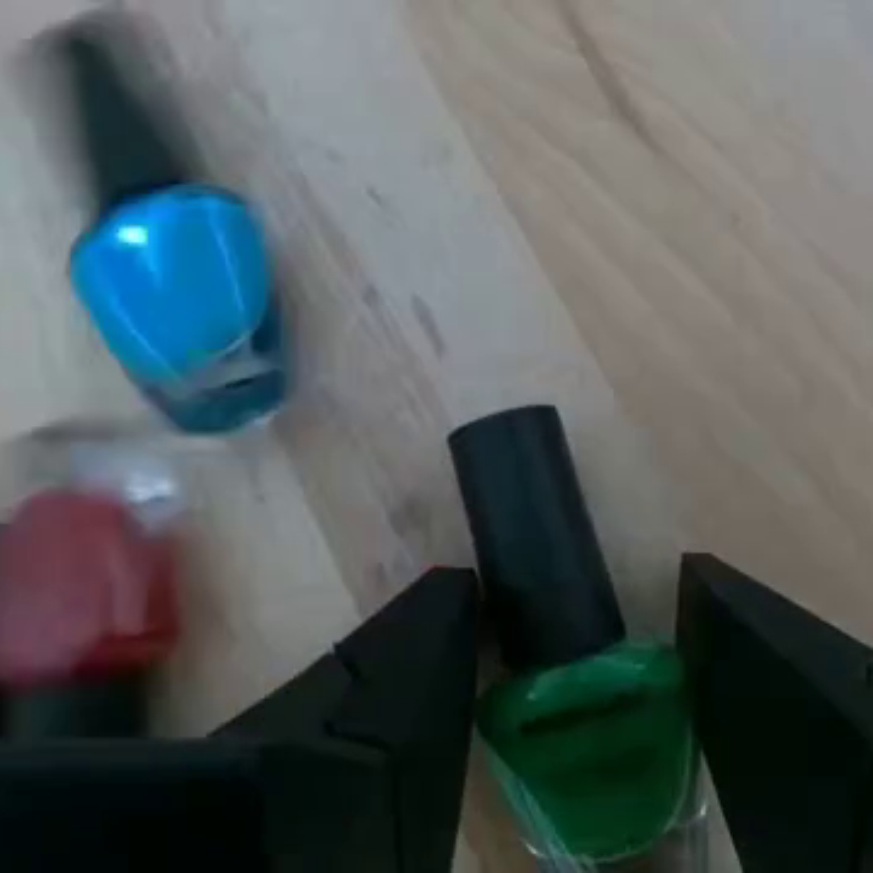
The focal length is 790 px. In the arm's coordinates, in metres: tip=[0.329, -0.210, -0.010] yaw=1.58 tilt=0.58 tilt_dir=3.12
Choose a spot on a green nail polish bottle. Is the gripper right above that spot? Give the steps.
Green nail polish bottle: at (568, 726)
Going straight down, the gripper lands at: (576, 581)
Offset right in the picture ≈ -0.002 m
Offset up in the picture ≈ -0.018 m
Picture right, in the arm's axes = (cos(yaw), sin(yaw)) = (cos(1.58), sin(1.58)) = (-0.009, 1.000)
Picture up, in the arm's axes = (-sin(yaw), cos(yaw)) = (-1.000, -0.009)
Move = offset right · picture right + offset up · picture up = -0.002 · (-0.009, 1.000) + (-0.018) · (-1.000, -0.009) = (0.018, -0.002) m
Goal = tip + move = (0.329, -0.210) + (0.018, -0.002) = (0.347, -0.212) m
Distance to move = √(0.018² + (-0.002)²) = 0.018 m
Lined up (within 0.02 m)? 0.018 < 0.02, so yes
